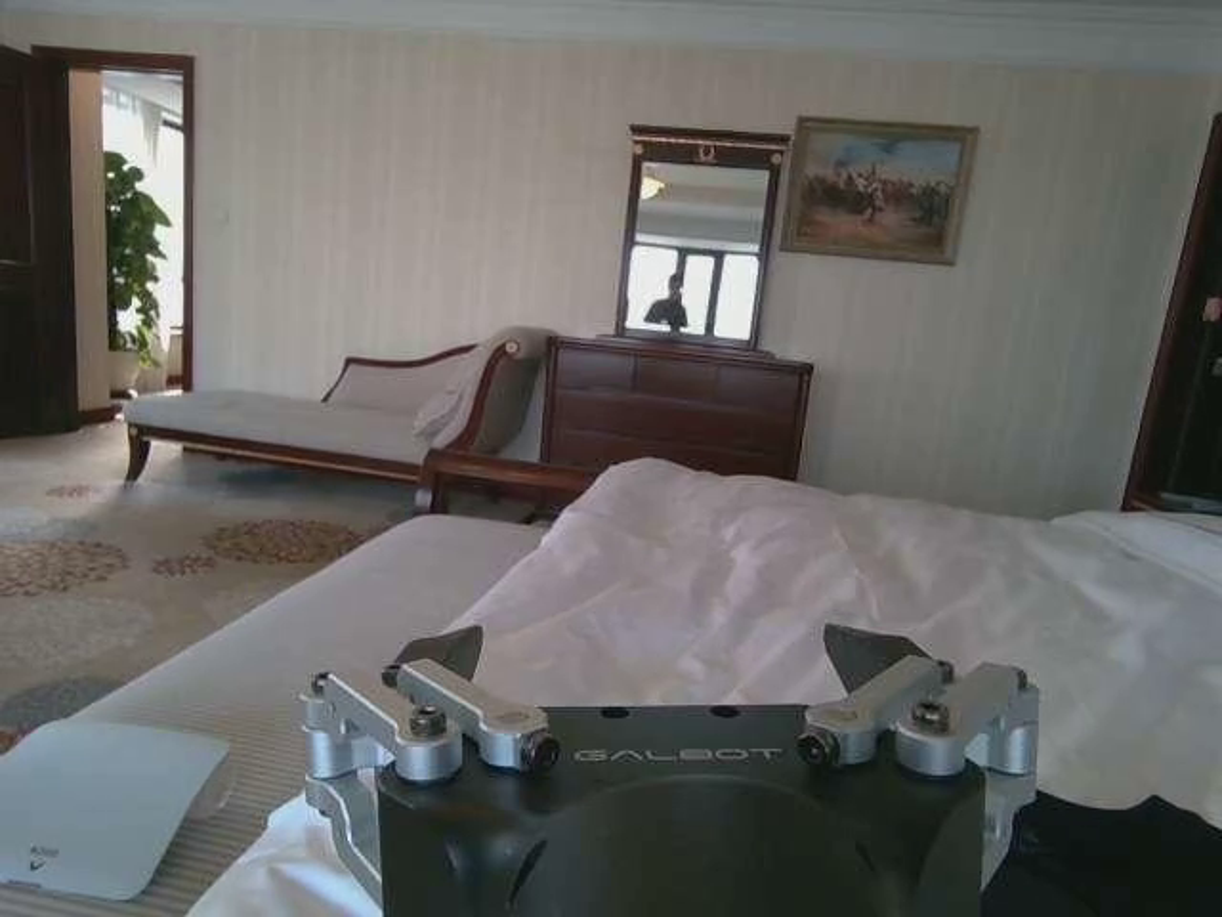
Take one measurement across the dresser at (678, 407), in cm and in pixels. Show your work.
Physical size ≈ 111.8 cm
Endpoints: (544, 400), (804, 415)
Size in the image = √((804 − 544)² + (415 − 400)²) = 260 px
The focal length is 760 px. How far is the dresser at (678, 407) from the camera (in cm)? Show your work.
Distance from the camera = focal length × physical size / size in the image = 760 × 111.8 / 260 = 326.8 cm
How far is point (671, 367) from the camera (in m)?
3.228
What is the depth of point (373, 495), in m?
3.537
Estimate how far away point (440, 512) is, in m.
1.928
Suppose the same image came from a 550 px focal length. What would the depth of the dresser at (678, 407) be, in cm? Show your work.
Distance from the camera = focal length × physical size / size in the image = 550 × 111.8 / 260 = 236.5 cm
